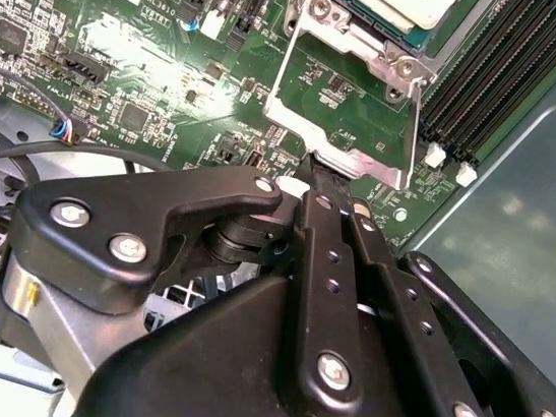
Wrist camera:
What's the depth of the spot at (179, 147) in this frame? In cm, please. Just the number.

20.3

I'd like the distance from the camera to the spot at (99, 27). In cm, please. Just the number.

17.2

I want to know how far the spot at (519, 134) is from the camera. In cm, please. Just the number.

19.4

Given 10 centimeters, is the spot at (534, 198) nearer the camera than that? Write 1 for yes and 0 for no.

0

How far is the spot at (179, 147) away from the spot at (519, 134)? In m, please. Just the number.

0.168

